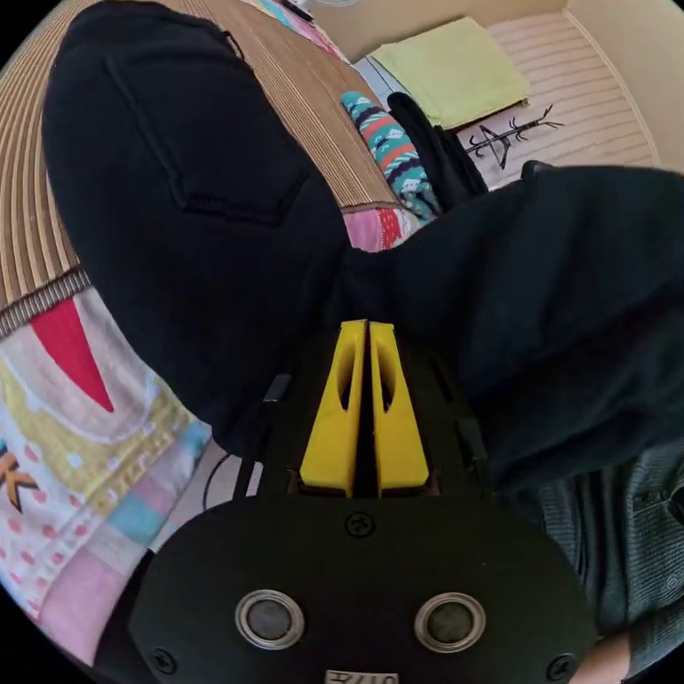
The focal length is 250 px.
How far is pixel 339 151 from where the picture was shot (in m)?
0.393

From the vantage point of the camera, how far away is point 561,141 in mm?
1243

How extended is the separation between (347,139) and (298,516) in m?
0.635

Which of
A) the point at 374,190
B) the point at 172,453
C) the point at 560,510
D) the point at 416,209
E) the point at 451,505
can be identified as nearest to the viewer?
the point at 451,505

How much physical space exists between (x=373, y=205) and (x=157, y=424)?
44.5cm

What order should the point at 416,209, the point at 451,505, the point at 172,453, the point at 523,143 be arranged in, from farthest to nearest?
the point at 523,143, the point at 416,209, the point at 172,453, the point at 451,505

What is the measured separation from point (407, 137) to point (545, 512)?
85.4 cm

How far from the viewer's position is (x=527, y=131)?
4.377 ft

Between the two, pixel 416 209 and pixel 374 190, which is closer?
pixel 374 190

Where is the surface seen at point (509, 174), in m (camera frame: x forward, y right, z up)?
(1.644, 1.503, 1.538)

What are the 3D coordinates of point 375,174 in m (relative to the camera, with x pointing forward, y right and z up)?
(0.504, 0.070, 0.390)

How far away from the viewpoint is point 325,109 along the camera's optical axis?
41.1 centimetres

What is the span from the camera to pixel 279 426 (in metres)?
0.078

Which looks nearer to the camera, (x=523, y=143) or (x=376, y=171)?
(x=376, y=171)

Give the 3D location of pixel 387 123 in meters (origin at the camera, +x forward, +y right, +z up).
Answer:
(0.500, 0.105, 0.573)

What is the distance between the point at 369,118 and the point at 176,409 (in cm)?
75.0

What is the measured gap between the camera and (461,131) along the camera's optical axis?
1578mm

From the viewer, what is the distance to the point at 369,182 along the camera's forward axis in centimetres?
44.7

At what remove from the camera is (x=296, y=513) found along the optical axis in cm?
5.0

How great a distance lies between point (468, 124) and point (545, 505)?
8.639 feet

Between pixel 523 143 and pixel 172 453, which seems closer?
pixel 172 453

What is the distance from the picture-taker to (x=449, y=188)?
0.561 metres
